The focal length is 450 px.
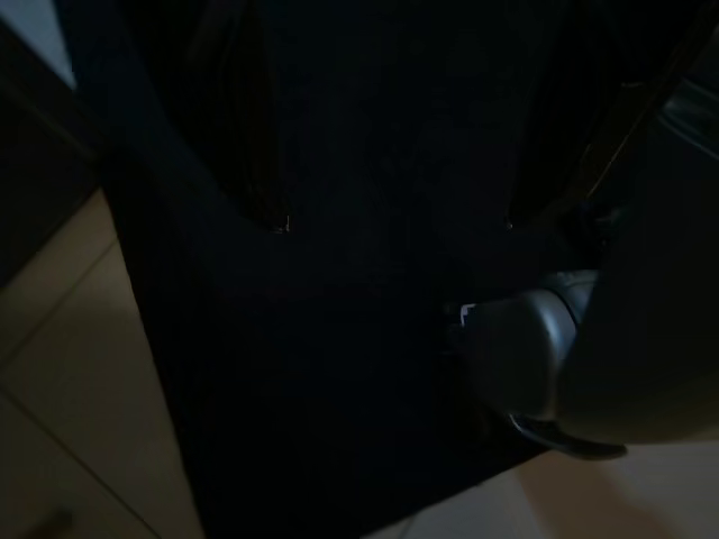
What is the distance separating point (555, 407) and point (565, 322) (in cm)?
4.6

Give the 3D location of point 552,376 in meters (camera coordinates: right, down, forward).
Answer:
(0.104, 0.056, 0.242)

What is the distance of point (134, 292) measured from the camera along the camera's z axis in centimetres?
64.0

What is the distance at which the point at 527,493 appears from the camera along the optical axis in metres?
0.57

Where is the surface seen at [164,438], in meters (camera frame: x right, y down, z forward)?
(-0.263, 0.220, 0.591)

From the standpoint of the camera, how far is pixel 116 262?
653 millimetres

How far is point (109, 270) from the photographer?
656mm

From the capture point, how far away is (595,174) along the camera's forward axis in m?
0.08

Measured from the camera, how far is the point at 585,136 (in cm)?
7.4

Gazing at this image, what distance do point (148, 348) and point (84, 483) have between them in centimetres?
18.2

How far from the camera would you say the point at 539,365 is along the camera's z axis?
253 millimetres

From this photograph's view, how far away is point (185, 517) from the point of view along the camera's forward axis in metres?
0.56

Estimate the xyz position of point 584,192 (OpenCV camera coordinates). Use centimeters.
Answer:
(4.3, -1.6, 8.6)

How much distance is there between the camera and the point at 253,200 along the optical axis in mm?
95
